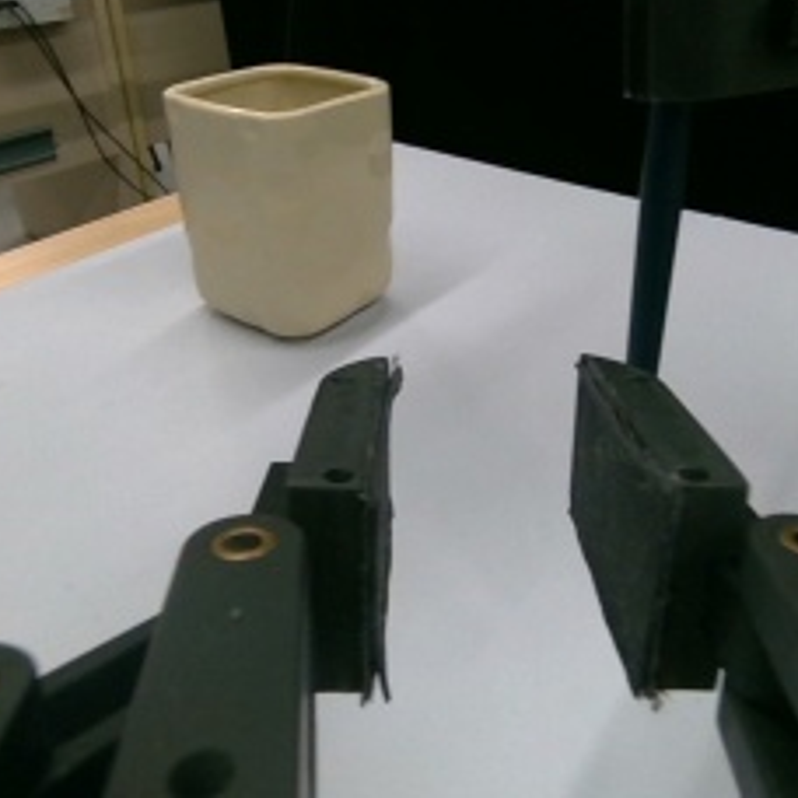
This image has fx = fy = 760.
How long would the cream square cup at [278, 127] be if I held it up to a ruler?
A) 13.5 cm
B) 26.9 cm
A) 13.5 cm
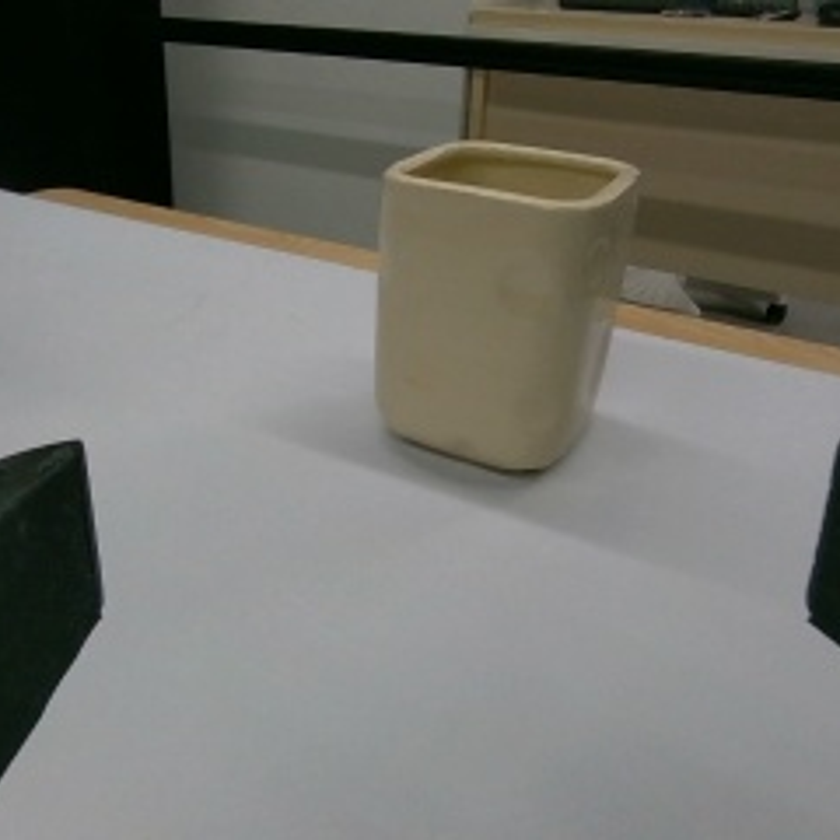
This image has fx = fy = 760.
How long would the cup at [509, 218] be if I held it up to a ruler?
A) 49.6 cm
B) 25.2 cm
C) 12.8 cm
D) 97.6 cm
C) 12.8 cm
